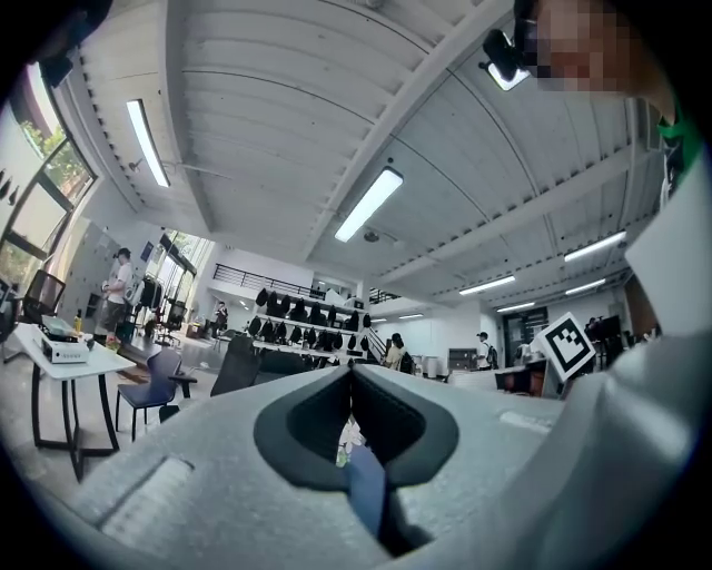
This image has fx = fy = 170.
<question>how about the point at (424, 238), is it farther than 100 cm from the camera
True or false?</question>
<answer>True.</answer>
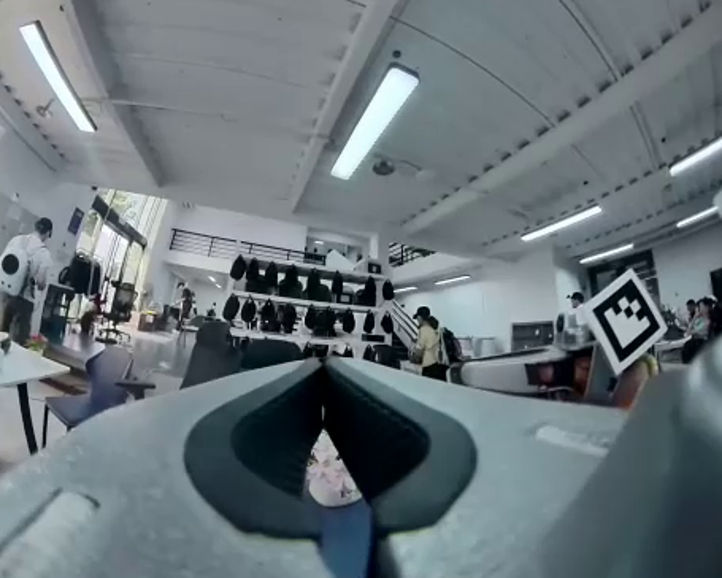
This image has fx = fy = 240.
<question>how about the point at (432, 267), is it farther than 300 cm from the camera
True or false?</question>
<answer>True.</answer>
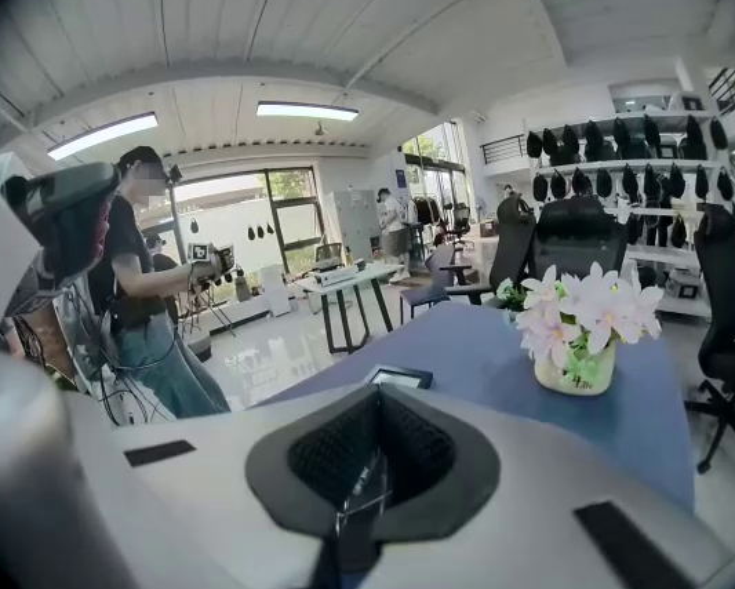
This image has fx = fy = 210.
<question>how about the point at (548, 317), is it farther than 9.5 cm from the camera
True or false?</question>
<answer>True.</answer>
